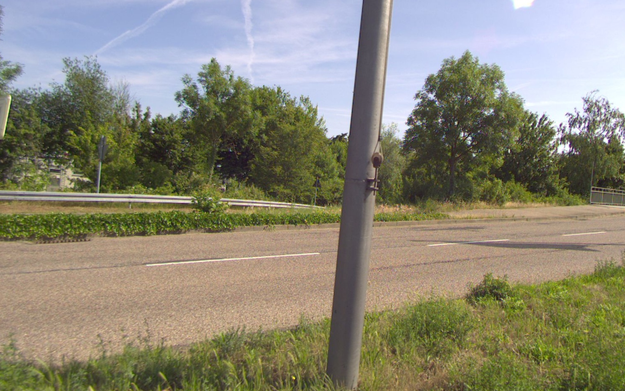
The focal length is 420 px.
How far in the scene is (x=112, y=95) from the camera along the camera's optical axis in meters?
35.6

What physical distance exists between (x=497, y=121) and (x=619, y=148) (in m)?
21.7

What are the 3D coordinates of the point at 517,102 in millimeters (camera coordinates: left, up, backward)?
(-10221, 4478, -20492)

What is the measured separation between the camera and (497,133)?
833 inches

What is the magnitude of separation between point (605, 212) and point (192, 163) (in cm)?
2519

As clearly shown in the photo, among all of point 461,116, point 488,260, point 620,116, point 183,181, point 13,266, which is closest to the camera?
point 13,266

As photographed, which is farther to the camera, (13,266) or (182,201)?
(182,201)

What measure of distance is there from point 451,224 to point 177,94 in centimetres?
1499

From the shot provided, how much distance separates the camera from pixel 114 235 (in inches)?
360

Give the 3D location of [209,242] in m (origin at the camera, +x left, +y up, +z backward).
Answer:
(2.17, -0.95, -8.80)

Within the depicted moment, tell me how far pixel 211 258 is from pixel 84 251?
239 centimetres

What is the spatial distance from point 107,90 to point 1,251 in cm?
3402

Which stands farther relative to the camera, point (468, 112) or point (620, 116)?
point (620, 116)

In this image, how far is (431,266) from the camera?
22.1ft

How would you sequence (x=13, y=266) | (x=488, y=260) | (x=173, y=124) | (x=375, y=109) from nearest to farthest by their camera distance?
(x=375, y=109) → (x=13, y=266) → (x=488, y=260) → (x=173, y=124)

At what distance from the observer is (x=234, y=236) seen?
9.74m

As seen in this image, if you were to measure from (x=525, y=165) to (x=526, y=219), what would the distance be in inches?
467

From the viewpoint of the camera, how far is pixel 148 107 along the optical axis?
30111 millimetres

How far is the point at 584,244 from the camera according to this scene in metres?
10.0

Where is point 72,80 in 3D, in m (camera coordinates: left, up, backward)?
(18.86, 8.62, -32.78)

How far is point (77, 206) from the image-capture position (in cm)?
1642

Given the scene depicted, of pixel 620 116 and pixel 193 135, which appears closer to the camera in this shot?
pixel 193 135

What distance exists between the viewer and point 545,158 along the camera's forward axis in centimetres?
2916
